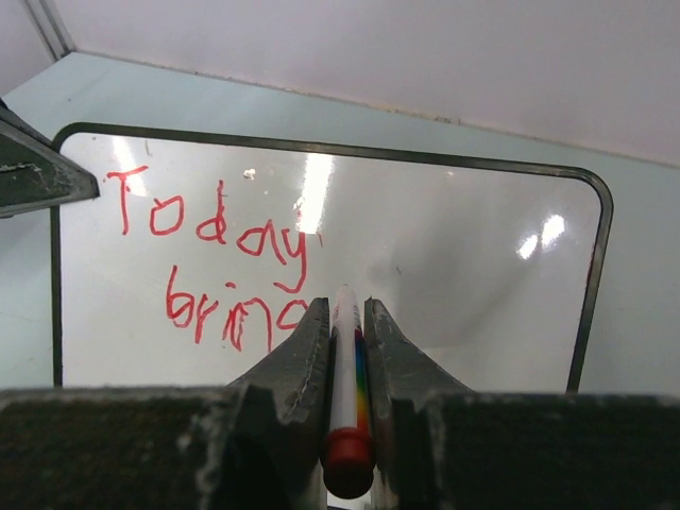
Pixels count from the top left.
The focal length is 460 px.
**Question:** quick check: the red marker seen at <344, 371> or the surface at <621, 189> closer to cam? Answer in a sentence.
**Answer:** Comparing how far the red marker seen at <344, 371> and the surface at <621, 189> are from the camera, the nearer is the red marker seen at <344, 371>.

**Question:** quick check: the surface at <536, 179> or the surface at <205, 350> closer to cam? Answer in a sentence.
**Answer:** Comparing how far the surface at <536, 179> and the surface at <205, 350> are from the camera, the nearer is the surface at <536, 179>.

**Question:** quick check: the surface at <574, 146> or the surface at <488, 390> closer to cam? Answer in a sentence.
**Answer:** Comparing how far the surface at <574, 146> and the surface at <488, 390> are from the camera, the nearer is the surface at <488, 390>.

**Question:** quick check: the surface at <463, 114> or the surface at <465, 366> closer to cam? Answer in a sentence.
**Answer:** Comparing how far the surface at <463, 114> and the surface at <465, 366> are from the camera, the nearer is the surface at <465, 366>.

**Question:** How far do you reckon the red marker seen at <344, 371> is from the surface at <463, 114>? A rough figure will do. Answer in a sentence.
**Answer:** The segment joining the red marker seen at <344, 371> and the surface at <463, 114> has a length of 521 millimeters.

